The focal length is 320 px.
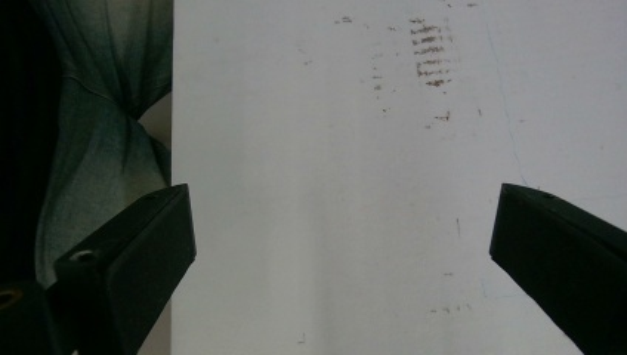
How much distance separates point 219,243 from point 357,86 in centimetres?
18.1

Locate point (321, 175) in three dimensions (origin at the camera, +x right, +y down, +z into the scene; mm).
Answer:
(7, -1, 274)

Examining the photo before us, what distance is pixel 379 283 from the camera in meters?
0.26

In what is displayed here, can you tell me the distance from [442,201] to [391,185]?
0.151 feet

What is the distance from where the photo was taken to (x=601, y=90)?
0.30 meters

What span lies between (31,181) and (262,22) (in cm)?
29.1

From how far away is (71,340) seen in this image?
58 millimetres

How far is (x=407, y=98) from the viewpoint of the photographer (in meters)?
0.29

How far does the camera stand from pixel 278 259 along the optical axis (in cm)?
25.9

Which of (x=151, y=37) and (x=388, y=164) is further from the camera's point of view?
(x=151, y=37)

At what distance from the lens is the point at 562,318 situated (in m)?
0.07

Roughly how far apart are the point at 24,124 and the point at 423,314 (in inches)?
16.83

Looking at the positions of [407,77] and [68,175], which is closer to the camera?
[407,77]

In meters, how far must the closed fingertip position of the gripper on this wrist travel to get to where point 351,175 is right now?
0.16

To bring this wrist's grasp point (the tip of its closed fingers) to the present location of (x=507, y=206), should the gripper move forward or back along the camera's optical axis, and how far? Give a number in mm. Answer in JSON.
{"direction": "back", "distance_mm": 23}

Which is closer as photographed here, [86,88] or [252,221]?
[252,221]

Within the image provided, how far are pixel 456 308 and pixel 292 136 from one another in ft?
0.64

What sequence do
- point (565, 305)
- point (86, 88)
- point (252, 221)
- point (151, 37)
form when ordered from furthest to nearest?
point (151, 37), point (86, 88), point (252, 221), point (565, 305)

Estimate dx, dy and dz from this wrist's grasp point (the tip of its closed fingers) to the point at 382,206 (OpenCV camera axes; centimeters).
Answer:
(4.9, 1.8, 15.8)

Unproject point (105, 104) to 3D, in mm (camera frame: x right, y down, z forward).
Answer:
(-274, -96, 421)

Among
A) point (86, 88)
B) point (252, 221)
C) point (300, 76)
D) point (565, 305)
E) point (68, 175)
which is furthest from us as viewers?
point (86, 88)

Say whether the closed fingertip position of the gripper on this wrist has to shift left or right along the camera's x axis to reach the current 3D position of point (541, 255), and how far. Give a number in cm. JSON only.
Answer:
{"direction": "right", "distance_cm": 4.7}

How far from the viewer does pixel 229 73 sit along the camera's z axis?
0.952ft

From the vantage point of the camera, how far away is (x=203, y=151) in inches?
10.83

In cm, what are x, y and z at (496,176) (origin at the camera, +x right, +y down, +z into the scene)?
(15.9, 0.0, 27.9)

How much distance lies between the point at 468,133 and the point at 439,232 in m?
0.09

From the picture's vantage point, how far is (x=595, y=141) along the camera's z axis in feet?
0.95
